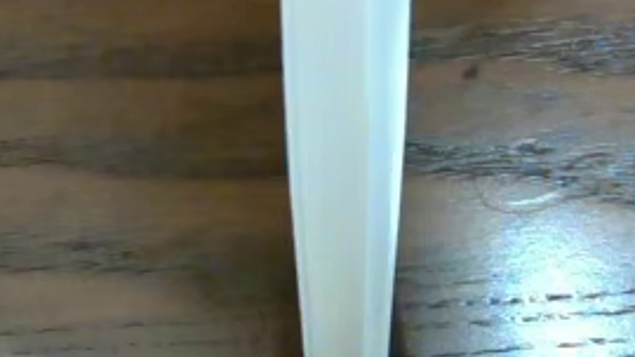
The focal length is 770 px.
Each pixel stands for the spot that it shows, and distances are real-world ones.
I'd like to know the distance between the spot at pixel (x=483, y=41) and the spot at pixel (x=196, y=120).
2.8cm.
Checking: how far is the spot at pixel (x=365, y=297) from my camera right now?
8.2cm.
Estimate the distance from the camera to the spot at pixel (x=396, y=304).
8.5cm.
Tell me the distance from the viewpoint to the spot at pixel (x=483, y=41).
7.1cm.
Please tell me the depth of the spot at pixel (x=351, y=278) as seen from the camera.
8.2cm.
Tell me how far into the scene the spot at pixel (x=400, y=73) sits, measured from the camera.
7.2cm.
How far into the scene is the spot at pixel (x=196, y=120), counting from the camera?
7.5cm.
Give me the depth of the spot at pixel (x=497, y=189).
7.8cm.
